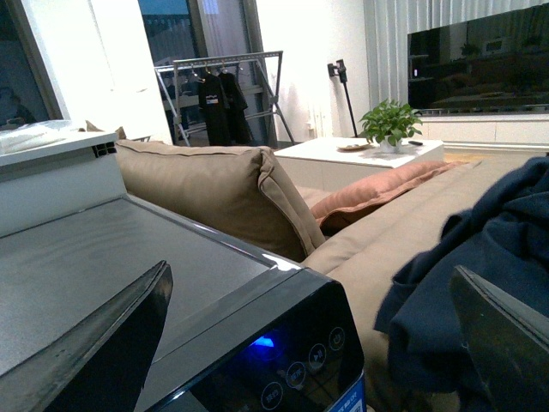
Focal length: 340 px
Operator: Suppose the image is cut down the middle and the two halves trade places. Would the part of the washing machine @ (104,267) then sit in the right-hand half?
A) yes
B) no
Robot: A
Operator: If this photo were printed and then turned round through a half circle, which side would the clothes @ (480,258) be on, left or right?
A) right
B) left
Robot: B
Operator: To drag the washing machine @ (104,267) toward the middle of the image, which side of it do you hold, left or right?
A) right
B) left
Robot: A
